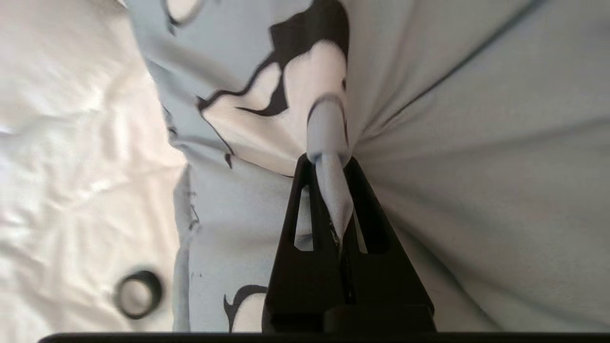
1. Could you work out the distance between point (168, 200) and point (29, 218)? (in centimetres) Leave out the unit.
21.3
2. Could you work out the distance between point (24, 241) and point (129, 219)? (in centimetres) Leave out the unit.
16.2
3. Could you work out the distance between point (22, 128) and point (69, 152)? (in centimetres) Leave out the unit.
8.4
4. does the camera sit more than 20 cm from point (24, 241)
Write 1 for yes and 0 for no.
1
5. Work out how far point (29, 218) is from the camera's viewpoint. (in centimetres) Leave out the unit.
43.0
